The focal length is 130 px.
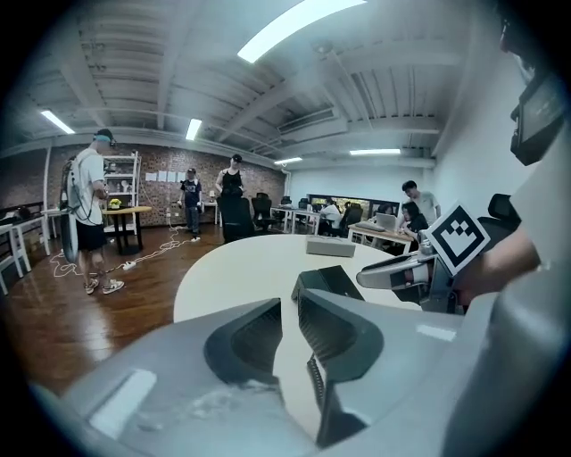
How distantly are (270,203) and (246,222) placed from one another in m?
1.370

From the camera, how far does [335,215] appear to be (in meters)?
2.927

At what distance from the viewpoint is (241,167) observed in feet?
15.173

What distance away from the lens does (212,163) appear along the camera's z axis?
3.898 meters

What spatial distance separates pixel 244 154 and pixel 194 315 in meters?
5.277

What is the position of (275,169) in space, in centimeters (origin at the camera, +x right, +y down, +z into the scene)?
(-54.1, -245.7, 570.1)

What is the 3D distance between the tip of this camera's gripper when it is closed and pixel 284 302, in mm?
250

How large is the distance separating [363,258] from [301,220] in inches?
180.57

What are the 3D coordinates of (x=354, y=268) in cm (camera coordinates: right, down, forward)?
(27.7, 18.1, 50.9)

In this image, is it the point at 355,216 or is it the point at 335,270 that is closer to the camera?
the point at 335,270

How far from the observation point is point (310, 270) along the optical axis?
28.6 cm

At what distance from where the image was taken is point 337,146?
12.089 ft

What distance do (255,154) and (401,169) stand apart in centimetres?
490.8

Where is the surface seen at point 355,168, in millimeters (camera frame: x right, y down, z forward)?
(2368, -1964, 4210)

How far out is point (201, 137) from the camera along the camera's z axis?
3.342 m

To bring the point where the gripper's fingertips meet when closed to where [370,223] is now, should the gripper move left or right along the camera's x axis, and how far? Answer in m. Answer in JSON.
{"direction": "right", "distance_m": 1.104}

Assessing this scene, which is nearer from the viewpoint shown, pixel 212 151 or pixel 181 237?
pixel 181 237

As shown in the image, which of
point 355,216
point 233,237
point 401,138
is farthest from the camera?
point 355,216

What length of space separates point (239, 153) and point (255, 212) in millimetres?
2750

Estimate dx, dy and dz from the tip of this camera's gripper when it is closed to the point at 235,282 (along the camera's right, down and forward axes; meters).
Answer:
(-0.162, 0.117, 0.253)

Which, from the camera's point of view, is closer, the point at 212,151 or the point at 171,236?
the point at 171,236

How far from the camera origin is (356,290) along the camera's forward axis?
245mm

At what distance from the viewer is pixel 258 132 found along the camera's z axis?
11.539ft

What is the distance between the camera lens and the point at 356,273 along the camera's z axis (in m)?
0.468

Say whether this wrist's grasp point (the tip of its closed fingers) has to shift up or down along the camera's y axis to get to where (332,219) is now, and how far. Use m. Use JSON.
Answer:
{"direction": "up", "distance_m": 0.176}

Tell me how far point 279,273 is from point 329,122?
115.07 inches

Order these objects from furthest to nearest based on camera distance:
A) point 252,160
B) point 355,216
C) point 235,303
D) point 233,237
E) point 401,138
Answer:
point 252,160, point 355,216, point 401,138, point 233,237, point 235,303
